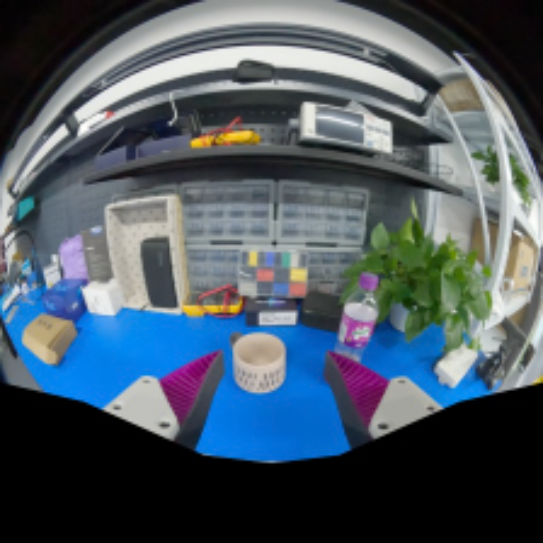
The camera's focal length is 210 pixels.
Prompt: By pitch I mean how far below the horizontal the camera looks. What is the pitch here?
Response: approx. 22°

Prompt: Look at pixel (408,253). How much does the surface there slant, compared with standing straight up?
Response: approx. 44°

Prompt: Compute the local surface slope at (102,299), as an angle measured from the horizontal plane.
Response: approx. 87°

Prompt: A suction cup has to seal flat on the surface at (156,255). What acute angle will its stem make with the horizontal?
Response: approx. 1°

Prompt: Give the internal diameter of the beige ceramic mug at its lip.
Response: approx. 0.08 meters

